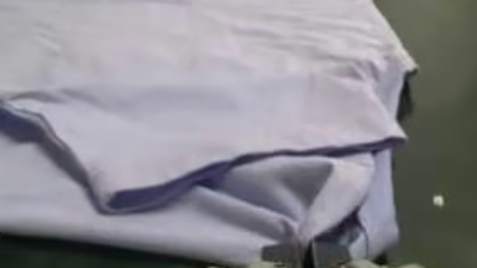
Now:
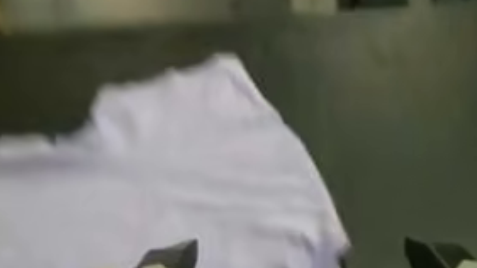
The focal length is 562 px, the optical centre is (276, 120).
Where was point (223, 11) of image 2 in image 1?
out of view
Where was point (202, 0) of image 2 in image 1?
out of view
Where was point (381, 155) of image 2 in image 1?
out of view
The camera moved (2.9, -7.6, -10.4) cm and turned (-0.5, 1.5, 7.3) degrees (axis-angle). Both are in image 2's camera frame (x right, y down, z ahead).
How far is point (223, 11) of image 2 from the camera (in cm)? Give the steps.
Same point in image 1: out of view, so can't triangulate
Depth by eye ≈ 254.5 cm
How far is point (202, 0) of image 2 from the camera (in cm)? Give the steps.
Same point in image 1: out of view, so can't triangulate
Depth by eye ≈ 265.7 cm
